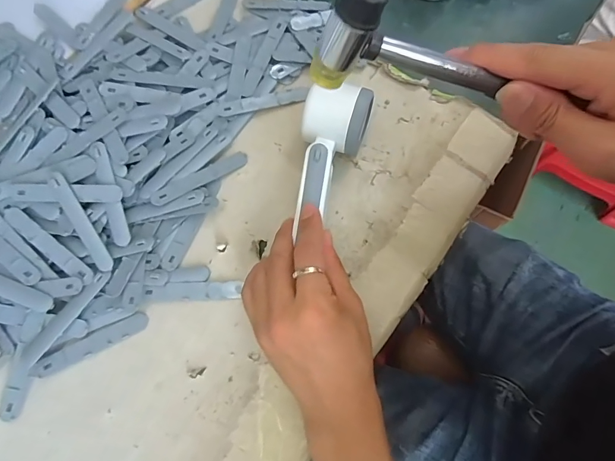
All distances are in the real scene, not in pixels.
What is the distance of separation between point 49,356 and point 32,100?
0.233 metres

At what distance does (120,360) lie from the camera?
317mm

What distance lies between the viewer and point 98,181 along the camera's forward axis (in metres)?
0.329

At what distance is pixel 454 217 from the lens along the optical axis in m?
0.348

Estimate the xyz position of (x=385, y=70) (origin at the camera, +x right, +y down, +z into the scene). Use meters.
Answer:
(0.079, -0.161, 0.383)

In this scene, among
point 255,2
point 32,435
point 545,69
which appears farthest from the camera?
point 255,2

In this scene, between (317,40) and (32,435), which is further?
(317,40)

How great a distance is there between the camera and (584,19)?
1.322ft

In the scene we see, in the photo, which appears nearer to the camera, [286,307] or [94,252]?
[286,307]

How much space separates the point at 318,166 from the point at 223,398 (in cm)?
20.5

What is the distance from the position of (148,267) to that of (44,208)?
103mm

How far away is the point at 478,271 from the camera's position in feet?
1.668

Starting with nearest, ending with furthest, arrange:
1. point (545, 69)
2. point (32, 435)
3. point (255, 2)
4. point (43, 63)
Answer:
point (545, 69)
point (32, 435)
point (43, 63)
point (255, 2)

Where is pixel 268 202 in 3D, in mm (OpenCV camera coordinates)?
(-36, -27, 356)

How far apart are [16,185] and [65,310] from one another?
0.117 m

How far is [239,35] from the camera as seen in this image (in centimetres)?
39.6

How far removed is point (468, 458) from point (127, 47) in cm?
55.1

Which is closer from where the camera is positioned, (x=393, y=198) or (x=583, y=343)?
(x=393, y=198)

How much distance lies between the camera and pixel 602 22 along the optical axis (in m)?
0.660

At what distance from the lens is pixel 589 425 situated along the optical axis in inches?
13.74

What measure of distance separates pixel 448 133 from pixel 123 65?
0.322 m

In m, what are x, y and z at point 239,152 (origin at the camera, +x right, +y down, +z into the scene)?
(-0.066, -0.076, 0.368)

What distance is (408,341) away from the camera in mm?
567
